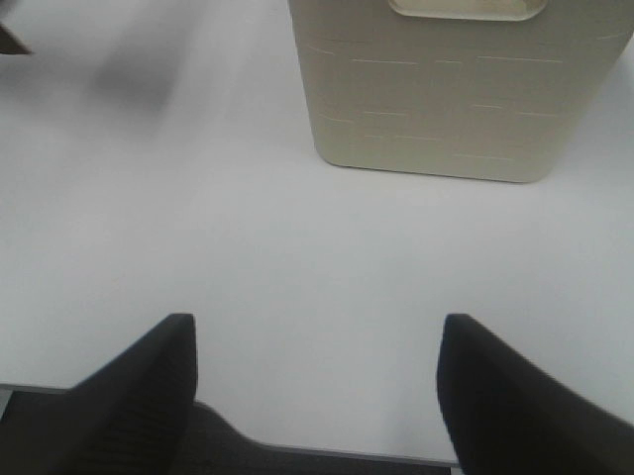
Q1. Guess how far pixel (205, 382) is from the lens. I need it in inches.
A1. around 10.7 inches

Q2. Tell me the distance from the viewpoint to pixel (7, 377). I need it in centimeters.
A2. around 28.2 centimeters

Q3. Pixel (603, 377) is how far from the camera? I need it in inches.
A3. around 10.1 inches

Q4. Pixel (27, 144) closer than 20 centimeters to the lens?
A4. no

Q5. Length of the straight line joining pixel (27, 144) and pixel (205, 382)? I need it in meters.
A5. around 0.244 meters

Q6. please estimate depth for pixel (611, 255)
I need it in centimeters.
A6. around 29.4 centimeters

